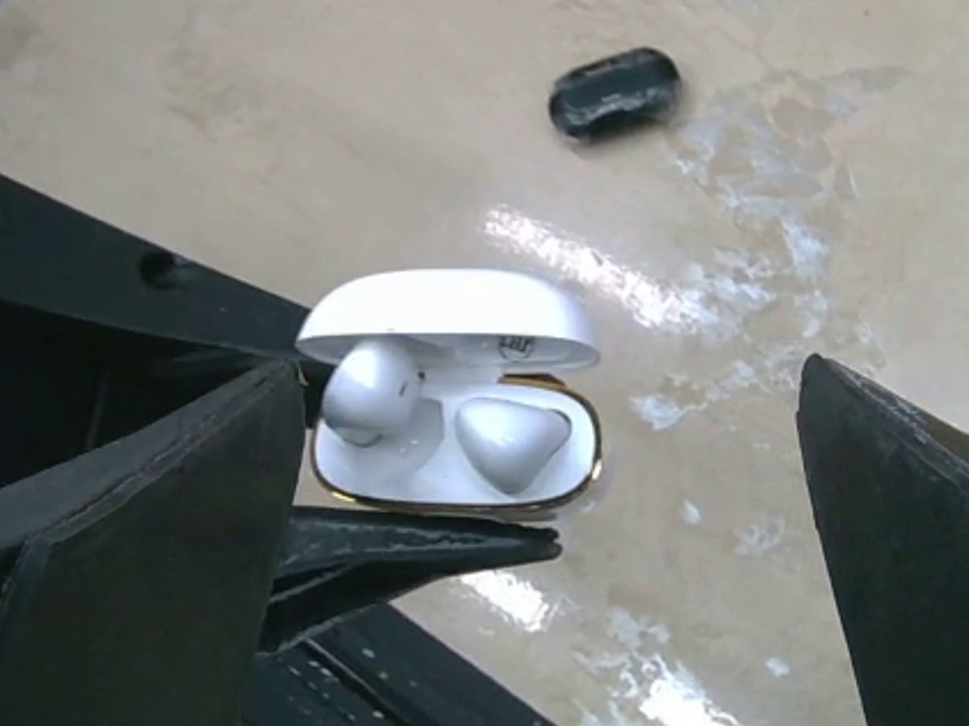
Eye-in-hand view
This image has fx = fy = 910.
Q1. In the left-right direction, how far is the white charging case at (487, 331) from the fingers? [inches]
A1. left by 0.4

Q2. In 3D, how far are the fingertips from the white earbud at (508, 439)? [inches] Just the number.
A2. 0.5

